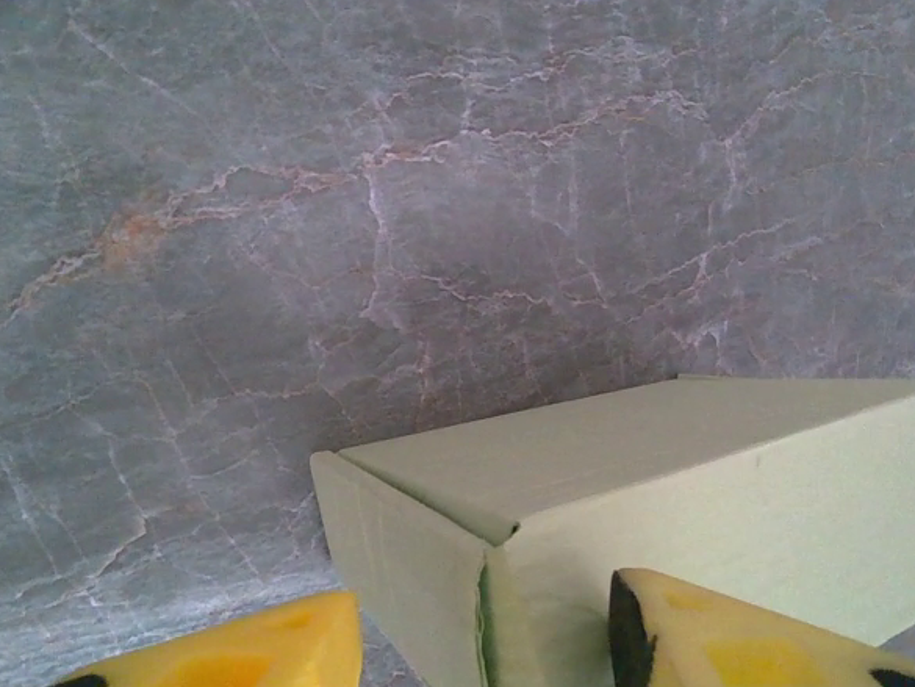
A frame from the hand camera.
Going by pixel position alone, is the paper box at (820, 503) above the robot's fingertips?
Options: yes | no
yes
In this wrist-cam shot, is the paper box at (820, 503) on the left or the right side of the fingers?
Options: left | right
right
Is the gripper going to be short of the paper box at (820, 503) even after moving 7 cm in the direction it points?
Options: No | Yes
No
